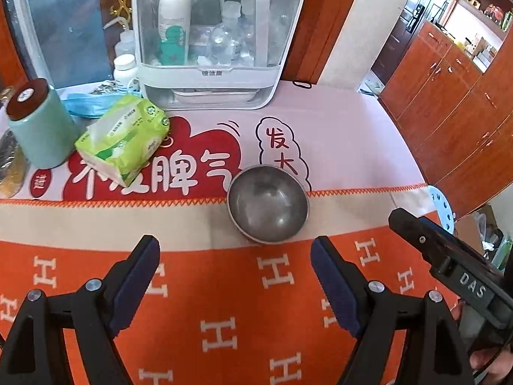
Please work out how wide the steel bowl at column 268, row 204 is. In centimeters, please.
10.8 centimeters
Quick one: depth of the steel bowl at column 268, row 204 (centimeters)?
31.4 centimeters
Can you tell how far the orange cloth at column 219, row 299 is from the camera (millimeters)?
270 millimeters
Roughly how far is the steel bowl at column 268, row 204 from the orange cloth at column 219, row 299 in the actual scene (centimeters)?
14.5 centimeters
